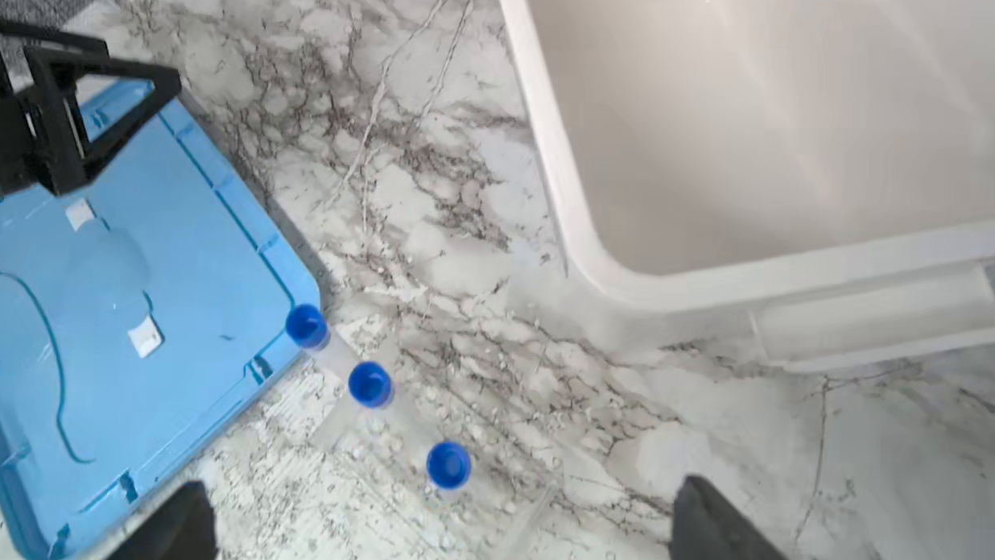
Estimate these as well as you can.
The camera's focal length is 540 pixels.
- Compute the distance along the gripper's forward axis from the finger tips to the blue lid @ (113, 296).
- About 29.3 cm along the axis.
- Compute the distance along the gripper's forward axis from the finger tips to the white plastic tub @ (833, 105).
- About 28.5 cm along the axis.
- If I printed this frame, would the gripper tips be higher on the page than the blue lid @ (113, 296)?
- No.
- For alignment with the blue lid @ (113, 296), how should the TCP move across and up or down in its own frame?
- Go 24.8 cm to the left and 16.6 cm down.
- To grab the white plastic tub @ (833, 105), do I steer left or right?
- The answer is right.
